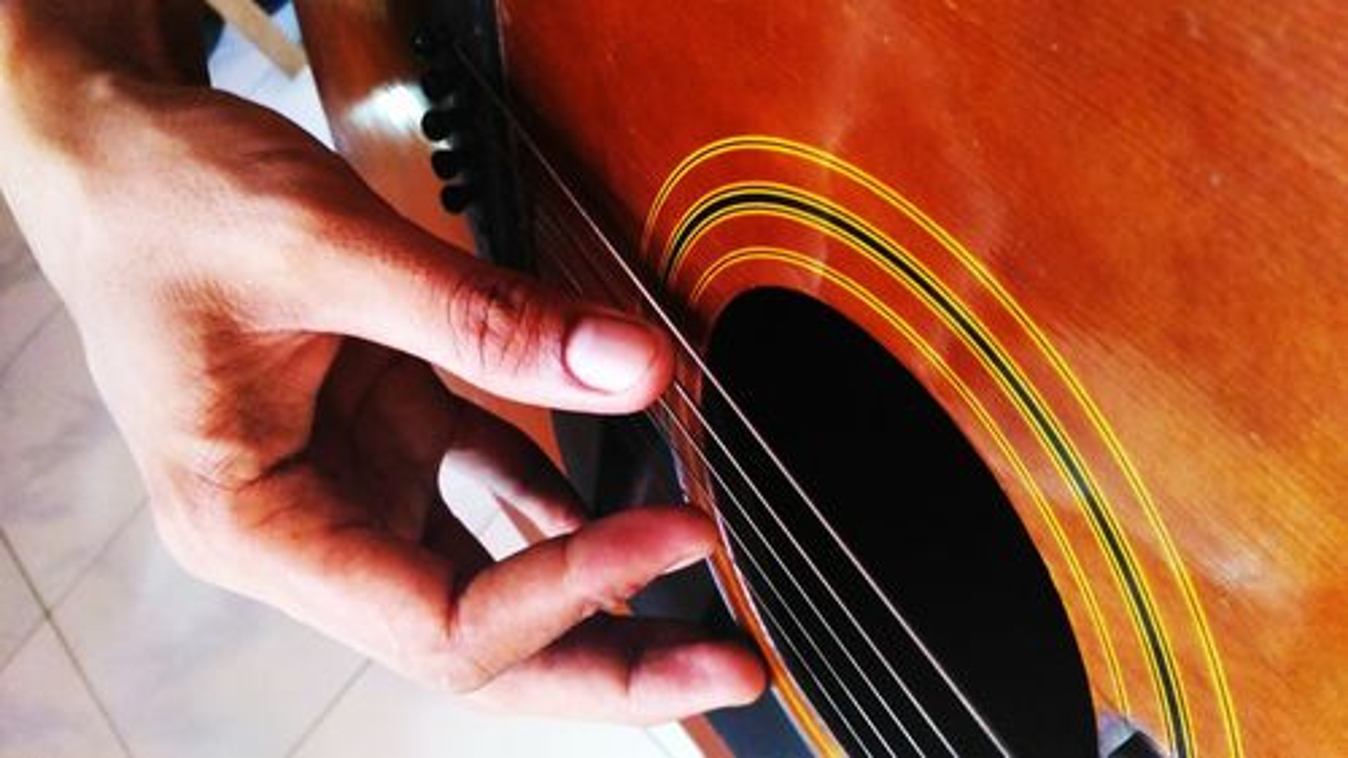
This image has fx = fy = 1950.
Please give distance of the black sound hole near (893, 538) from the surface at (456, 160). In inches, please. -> 4.1 inches
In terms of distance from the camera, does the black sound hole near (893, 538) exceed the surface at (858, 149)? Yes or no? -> yes
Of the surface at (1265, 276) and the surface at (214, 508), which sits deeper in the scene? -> the surface at (214, 508)
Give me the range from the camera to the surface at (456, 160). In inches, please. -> 13.9 inches
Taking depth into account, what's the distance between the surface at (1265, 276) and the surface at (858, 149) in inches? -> 2.4 inches
